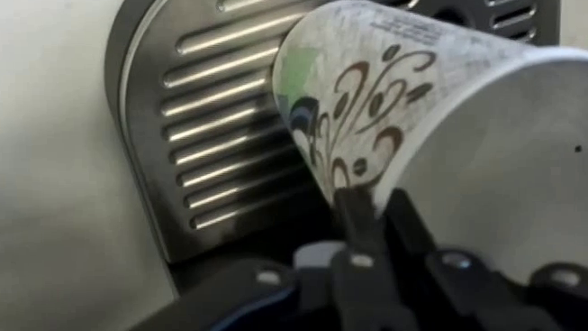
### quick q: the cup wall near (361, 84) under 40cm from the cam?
Yes

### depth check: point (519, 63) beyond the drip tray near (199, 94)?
No

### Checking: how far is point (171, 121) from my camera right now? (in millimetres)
256

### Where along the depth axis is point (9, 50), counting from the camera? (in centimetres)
25.5

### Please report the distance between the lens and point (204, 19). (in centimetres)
24.3

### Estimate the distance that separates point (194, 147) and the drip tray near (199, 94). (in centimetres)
2.3

